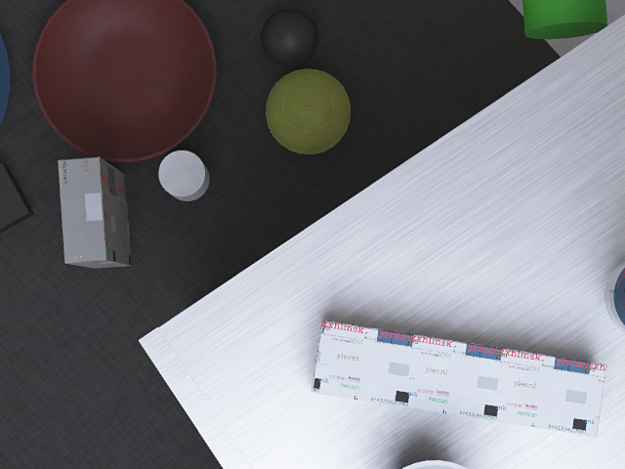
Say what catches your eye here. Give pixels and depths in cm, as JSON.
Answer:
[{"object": "bowl", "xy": [124, 75], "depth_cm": 135.7}, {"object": "box", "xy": [459, 378], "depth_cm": 88.8}]

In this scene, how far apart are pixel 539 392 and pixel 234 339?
20.6cm

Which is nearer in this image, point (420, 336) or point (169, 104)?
point (420, 336)

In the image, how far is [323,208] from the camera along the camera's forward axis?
135.4 cm

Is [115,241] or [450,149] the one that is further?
[115,241]

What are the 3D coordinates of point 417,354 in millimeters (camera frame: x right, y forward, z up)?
(68, 889, -78)

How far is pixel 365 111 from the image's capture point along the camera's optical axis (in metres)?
1.359

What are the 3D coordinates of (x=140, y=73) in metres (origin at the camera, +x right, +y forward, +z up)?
(-0.171, 1.357, 0.160)

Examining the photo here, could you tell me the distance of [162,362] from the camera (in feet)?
3.035

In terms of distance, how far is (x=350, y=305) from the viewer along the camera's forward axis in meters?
0.927

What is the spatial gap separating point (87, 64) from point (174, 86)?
89 millimetres

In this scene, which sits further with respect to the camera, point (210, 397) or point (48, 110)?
point (48, 110)

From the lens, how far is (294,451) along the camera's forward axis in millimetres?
922

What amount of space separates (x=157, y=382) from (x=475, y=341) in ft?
1.640

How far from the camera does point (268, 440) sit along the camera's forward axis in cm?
92.3

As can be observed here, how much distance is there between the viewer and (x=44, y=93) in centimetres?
133.3

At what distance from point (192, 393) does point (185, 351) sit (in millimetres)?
29

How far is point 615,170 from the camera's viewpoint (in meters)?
0.932
